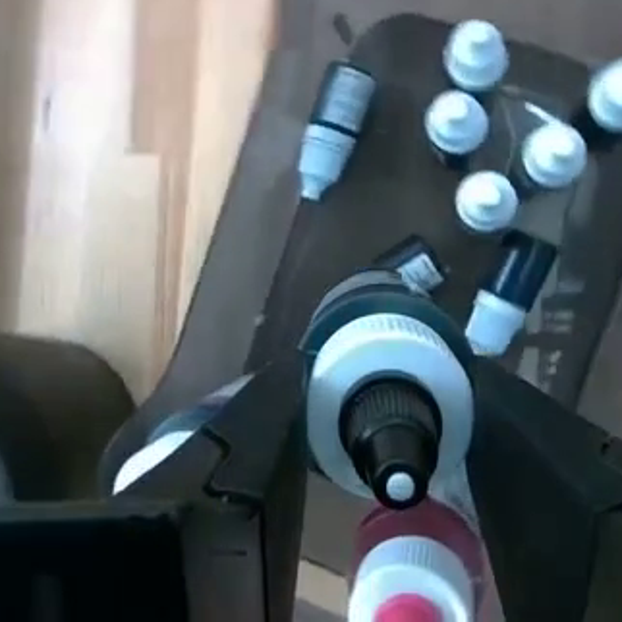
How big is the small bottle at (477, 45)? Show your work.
True size ≈ 2.1 cm
Opposite edges: (477, 20), (477, 91)
Size in pixels = 91 - 20 = 71 px
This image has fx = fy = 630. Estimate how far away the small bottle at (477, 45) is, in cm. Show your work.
Depth = focal length × true size / size in pixels = 630 × 2.1 / 71 = 18.6 cm
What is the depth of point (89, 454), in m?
0.192
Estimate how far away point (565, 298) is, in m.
0.223
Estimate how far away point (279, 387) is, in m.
0.089
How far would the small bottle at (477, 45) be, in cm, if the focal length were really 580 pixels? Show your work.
Depth = focal length × true size / size in pixels = 580 × 2.1 / 71 = 17.2 cm
